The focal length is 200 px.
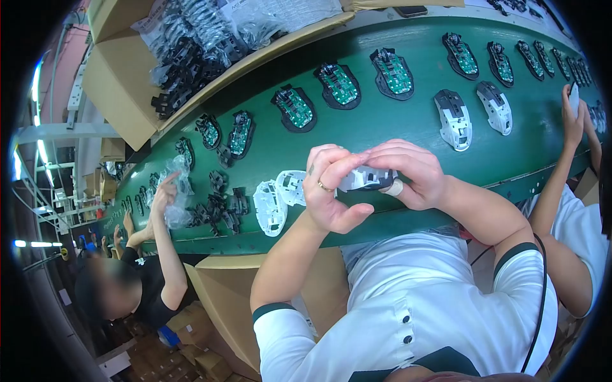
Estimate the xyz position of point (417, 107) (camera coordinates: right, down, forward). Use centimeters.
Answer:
(19.4, -15.4, 30.8)

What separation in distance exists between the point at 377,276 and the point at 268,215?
0.855ft

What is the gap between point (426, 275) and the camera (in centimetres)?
28.3

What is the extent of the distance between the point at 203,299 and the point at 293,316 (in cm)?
47.1

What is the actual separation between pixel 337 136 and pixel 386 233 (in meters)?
0.210

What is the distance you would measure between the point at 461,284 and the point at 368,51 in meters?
0.460

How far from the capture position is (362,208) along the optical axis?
20.5cm

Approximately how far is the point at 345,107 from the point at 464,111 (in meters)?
0.234

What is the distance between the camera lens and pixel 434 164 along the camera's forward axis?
213 mm

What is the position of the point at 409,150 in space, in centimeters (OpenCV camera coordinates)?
(12.2, -4.9, 22.5)

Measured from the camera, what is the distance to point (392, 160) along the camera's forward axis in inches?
8.45

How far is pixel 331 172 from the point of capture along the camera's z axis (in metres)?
0.223

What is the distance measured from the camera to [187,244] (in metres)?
0.564

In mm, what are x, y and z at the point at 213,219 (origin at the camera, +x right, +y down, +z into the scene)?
(-279, 85, 493)

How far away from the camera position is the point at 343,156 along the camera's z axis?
235mm

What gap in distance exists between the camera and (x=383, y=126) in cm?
33.9

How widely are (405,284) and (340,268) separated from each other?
224 mm

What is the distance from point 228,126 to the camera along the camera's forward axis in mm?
451
